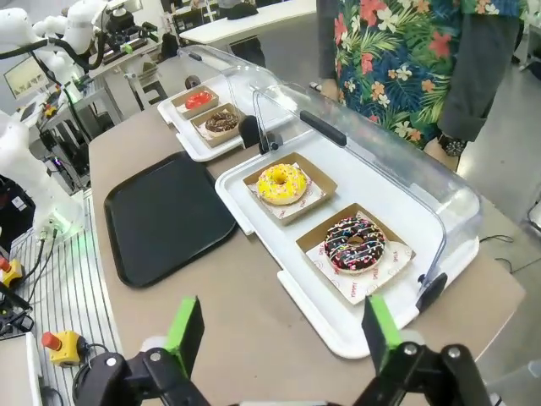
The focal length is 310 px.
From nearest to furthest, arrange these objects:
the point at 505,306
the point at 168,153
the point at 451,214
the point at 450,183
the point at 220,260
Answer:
the point at 451,214, the point at 450,183, the point at 505,306, the point at 220,260, the point at 168,153

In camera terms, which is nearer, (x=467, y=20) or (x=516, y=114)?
(x=467, y=20)

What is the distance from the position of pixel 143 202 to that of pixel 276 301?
40.6cm

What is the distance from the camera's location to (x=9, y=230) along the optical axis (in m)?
1.417

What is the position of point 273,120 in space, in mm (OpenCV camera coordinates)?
(5, -189, 631)

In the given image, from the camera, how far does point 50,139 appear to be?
6.015 feet

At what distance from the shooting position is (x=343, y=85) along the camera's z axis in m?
0.701

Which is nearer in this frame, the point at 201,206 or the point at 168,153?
the point at 201,206

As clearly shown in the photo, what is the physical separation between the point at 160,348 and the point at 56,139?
2.486m

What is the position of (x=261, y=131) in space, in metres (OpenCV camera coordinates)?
(-0.019, -0.158, 0.608)

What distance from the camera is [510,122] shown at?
1.810 m

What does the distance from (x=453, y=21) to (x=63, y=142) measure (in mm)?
2711

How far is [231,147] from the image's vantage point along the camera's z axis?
2.319 feet

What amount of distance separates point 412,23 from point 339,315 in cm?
52.1

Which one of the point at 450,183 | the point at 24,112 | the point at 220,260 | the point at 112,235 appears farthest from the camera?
the point at 24,112

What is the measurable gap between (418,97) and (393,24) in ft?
0.515

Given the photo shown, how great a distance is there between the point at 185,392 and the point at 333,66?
2.810ft

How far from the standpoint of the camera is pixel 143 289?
0.503 m

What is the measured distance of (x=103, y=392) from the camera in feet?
0.229

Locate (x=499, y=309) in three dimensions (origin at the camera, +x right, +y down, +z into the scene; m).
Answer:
(0.344, 0.150, 0.351)

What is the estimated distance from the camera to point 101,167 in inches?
32.32

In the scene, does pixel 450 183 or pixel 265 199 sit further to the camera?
pixel 265 199

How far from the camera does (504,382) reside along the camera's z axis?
82.4 centimetres
